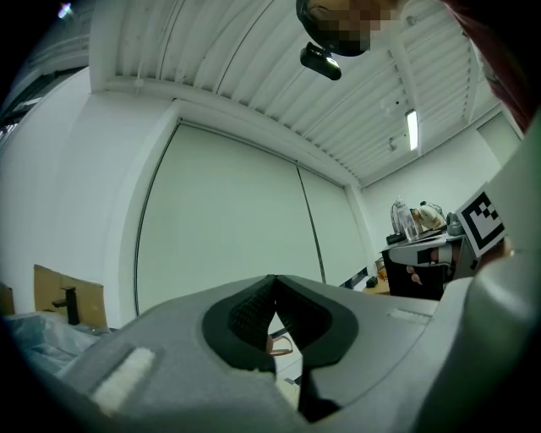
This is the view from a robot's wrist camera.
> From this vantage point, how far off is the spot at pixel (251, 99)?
Roughly 1.25 metres.
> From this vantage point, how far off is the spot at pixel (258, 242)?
Roughly 1.10 metres.
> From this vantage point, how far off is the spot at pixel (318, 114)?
Roughly 1.50 metres.
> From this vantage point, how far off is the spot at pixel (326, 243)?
Roughly 1.67 metres.
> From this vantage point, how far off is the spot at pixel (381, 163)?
Roughly 2.62 metres.
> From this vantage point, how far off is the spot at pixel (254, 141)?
Roughly 1.55 metres.
